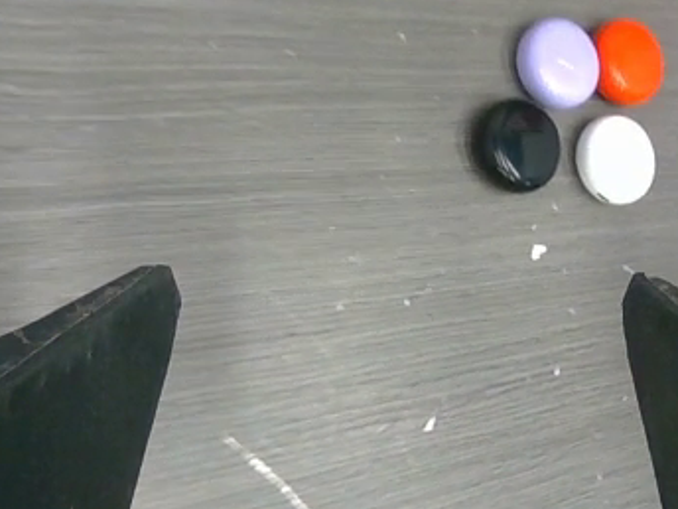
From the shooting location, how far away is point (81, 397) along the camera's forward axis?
0.367 feet

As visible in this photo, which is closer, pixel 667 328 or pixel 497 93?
pixel 667 328

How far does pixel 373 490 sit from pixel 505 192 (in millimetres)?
159

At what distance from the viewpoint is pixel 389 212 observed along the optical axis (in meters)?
0.366

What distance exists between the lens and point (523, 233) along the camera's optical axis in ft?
1.301

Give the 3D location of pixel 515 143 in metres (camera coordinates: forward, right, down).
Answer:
(0.375, 0.088, -0.055)

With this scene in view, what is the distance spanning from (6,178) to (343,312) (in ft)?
0.486

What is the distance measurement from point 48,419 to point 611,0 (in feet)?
1.394

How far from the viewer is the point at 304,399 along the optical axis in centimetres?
34.2

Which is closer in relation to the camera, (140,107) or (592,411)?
(140,107)

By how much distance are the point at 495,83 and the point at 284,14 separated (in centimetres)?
11.9

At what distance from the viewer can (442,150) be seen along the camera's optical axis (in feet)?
1.247

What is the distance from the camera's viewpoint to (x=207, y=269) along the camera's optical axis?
1.081 feet

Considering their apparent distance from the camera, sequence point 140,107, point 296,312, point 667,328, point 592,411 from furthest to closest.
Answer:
point 592,411, point 296,312, point 140,107, point 667,328

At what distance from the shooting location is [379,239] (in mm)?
363

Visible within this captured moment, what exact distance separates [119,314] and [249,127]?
0.744ft

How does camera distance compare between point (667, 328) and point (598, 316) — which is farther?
point (598, 316)

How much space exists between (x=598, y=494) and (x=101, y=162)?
0.294 meters

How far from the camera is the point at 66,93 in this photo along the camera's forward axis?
312mm

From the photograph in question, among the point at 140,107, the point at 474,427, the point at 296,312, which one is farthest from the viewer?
the point at 474,427

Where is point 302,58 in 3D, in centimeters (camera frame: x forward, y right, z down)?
(35.4, -1.6, -9.1)

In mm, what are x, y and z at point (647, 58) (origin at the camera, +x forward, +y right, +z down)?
(417, 175, -111)

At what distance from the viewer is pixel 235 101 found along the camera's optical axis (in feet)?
1.114
